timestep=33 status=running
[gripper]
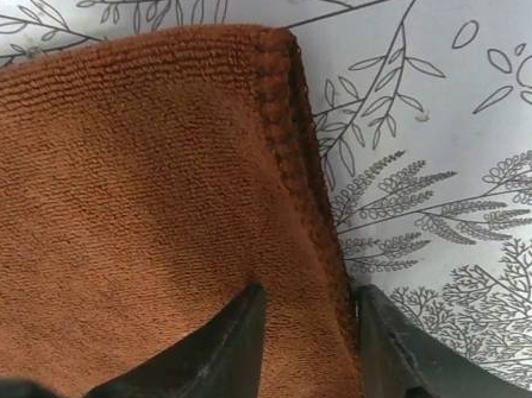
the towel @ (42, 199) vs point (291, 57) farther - The towel @ (42, 199).
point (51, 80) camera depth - 5 inches.
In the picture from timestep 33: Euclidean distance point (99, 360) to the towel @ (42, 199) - 3 inches.
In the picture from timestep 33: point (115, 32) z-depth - 4 inches.
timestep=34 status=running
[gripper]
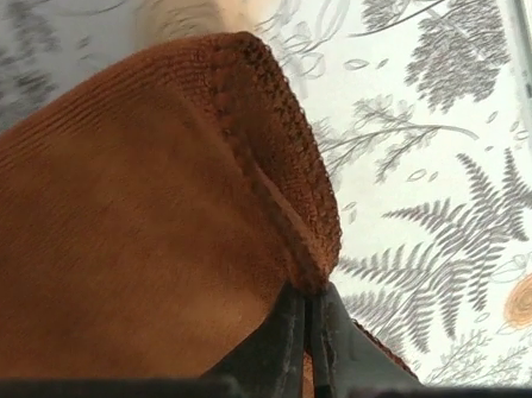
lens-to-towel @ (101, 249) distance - 6 inches.
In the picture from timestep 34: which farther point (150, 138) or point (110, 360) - Point (110, 360).
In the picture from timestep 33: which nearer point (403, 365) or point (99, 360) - Point (403, 365).
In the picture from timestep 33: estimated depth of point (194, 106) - 4 inches.
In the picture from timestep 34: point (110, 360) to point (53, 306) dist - 1 inch.
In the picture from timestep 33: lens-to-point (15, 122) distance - 5 inches.
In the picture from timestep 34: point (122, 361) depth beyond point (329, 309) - 3 inches.
